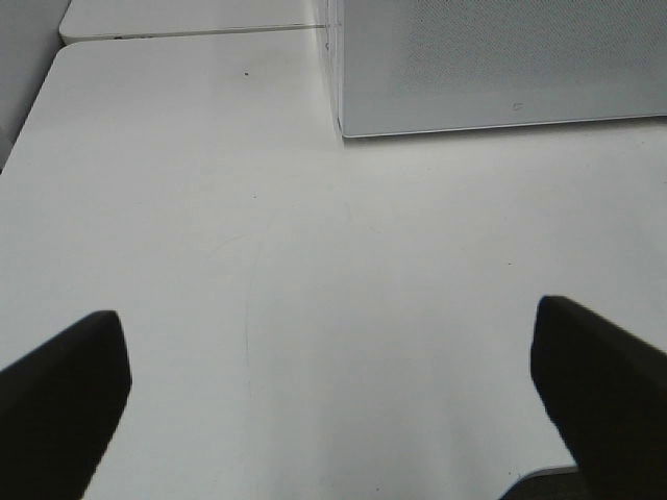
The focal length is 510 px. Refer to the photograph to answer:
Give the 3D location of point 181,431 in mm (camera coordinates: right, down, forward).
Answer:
(-102, 139, 353)

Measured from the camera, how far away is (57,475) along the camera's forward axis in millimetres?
93

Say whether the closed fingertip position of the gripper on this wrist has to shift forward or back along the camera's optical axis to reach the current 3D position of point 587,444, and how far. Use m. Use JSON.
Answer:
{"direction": "back", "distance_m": 0.019}

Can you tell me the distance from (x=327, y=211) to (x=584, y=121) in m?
0.302

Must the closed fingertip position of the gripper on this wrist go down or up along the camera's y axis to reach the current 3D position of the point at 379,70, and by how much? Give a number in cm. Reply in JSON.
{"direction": "up", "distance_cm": 17.5}

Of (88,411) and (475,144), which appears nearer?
(88,411)

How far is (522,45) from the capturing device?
46.6 cm

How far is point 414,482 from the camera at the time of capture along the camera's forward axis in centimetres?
32.9

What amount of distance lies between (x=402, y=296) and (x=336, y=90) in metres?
0.228

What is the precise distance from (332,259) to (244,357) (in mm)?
113

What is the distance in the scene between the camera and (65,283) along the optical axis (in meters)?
0.434

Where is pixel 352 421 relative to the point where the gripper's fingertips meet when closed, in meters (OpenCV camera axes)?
(0.015, 0.102, 0.234)

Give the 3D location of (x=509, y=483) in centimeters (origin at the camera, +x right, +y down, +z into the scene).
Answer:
(11.2, 16.2, 32.8)

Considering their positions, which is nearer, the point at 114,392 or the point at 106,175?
the point at 114,392

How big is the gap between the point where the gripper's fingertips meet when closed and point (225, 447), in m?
0.262

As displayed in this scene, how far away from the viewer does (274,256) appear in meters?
0.450

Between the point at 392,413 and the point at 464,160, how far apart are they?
27.4 centimetres

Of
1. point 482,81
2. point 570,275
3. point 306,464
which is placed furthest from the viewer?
point 482,81

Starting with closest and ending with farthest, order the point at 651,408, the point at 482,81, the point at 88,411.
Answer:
the point at 651,408, the point at 88,411, the point at 482,81

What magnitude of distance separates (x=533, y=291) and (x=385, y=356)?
5.39 inches

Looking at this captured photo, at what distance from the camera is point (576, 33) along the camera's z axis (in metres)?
0.462

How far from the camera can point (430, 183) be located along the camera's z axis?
50.5 cm

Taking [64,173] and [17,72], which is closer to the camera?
[64,173]

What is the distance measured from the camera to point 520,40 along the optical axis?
1.517ft

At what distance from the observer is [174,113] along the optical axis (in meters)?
0.587

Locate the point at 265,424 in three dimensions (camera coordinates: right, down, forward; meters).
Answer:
(-0.046, 0.135, 0.355)

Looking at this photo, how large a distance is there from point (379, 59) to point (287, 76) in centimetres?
19.9
